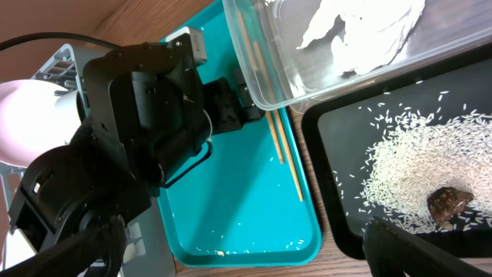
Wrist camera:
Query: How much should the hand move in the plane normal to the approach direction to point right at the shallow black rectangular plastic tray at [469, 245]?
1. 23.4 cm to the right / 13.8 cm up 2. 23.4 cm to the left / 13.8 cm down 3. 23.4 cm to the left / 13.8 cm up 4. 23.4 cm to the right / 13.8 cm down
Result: 4.
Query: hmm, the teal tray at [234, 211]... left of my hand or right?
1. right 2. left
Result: 2.
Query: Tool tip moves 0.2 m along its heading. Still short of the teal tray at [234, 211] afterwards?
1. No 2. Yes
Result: 2.
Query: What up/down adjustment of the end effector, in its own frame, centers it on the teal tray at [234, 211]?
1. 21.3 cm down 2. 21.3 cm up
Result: 1.
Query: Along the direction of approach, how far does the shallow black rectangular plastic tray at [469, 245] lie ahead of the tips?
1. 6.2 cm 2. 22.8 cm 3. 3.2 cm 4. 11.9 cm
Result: 4.
